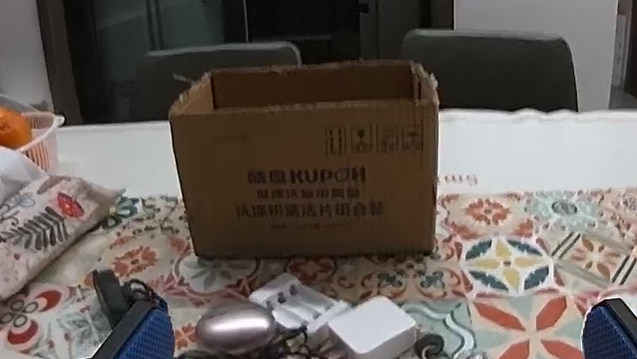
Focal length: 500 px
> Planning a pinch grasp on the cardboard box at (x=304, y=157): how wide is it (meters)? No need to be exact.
0.23 m.
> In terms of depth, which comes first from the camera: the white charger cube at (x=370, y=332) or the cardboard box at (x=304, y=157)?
The white charger cube.
